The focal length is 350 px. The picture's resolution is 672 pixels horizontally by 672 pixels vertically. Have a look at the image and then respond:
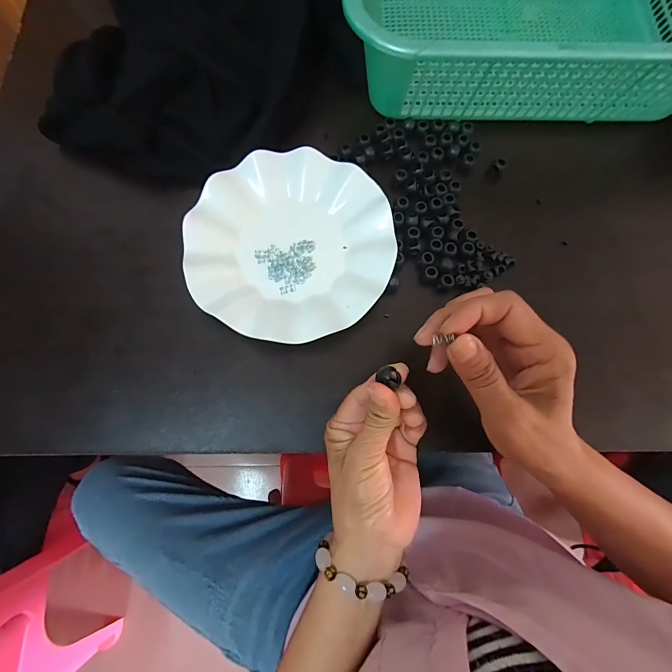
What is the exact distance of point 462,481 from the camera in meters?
0.447

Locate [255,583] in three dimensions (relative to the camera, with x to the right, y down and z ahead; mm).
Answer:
(-93, 282, 403)

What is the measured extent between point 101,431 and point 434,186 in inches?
14.68

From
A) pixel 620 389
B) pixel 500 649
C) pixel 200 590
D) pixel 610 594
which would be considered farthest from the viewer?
pixel 200 590

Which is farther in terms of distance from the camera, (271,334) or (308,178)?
(308,178)

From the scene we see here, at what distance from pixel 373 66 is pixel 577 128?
22.6 cm

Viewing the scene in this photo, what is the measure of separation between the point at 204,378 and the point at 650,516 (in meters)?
0.349

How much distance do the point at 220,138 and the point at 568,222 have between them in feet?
1.146

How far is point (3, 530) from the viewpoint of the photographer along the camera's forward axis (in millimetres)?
564

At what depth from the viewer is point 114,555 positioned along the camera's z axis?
0.427 metres

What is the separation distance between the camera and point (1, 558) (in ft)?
1.801

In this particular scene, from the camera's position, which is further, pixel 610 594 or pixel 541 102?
pixel 541 102

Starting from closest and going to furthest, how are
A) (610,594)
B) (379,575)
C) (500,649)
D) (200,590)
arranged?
(500,649) < (379,575) < (610,594) < (200,590)

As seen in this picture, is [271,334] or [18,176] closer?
[271,334]

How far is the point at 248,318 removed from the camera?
0.993 ft

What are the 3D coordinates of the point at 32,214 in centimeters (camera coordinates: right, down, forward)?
(-29.6, -11.9, 33.8)

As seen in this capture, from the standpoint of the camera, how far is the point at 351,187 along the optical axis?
335 millimetres

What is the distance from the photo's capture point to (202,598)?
398mm

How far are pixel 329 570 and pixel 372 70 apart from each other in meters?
0.421

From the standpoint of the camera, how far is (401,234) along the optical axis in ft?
1.109

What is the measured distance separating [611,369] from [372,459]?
252mm

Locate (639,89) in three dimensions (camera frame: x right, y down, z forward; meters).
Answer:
(0.282, -0.230, 0.332)

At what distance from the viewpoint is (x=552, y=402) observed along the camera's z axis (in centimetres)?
20.7
